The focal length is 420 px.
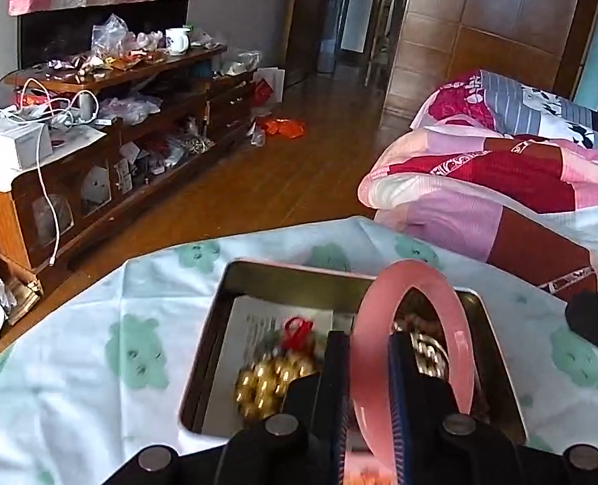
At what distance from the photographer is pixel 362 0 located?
375.6 cm

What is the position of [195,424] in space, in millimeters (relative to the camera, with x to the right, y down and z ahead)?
(-63, 104, 219)

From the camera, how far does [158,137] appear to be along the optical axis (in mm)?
1538

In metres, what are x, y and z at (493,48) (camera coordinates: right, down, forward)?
(1.320, -1.383, 2.449)

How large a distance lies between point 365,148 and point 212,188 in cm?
104.3

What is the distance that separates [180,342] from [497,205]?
1.644 ft

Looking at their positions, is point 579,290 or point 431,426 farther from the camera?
point 579,290

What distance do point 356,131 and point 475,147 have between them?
181.6cm

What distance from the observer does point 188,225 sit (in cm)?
146.9

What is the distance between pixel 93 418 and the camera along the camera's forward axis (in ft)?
0.74

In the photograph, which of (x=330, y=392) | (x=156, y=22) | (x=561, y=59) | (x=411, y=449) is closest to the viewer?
(x=411, y=449)

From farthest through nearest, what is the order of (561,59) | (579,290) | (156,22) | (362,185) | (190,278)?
(561,59), (156,22), (362,185), (579,290), (190,278)

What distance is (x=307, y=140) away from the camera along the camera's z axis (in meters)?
2.31

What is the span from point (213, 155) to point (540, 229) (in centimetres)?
156.3

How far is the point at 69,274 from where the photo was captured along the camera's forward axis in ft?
3.80

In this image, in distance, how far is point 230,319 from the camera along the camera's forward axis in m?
0.31

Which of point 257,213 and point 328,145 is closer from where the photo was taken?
point 257,213

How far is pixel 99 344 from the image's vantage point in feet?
0.88

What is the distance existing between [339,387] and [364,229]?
345 millimetres

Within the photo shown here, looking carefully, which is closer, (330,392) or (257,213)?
(330,392)

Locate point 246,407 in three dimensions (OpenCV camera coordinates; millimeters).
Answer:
(-33, 96, 230)

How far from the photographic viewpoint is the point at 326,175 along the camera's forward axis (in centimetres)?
195.9

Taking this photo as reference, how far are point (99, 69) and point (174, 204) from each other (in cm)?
61.1
